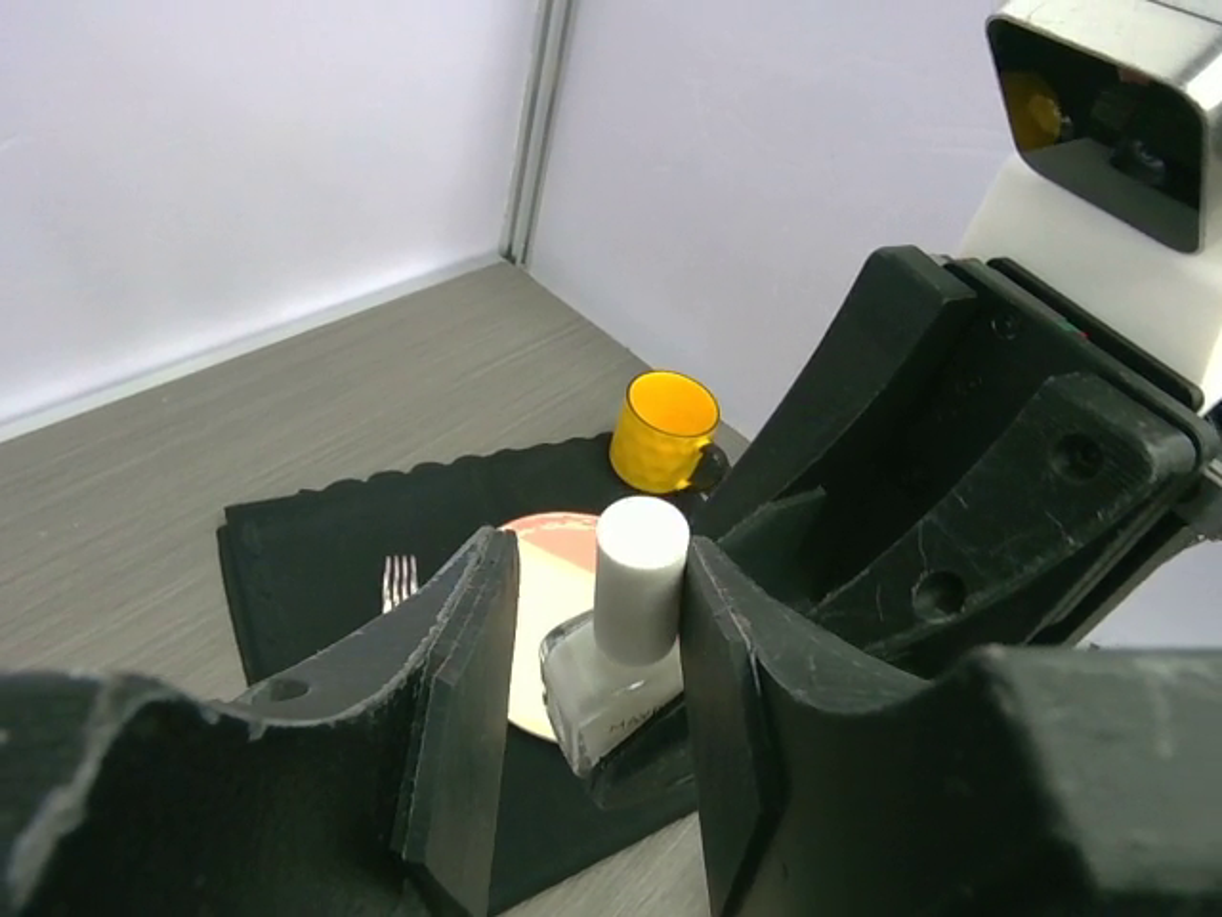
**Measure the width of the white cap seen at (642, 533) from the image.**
1.4 centimeters

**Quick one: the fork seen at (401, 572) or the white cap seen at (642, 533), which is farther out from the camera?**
the fork

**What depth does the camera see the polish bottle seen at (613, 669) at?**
14.3 centimeters

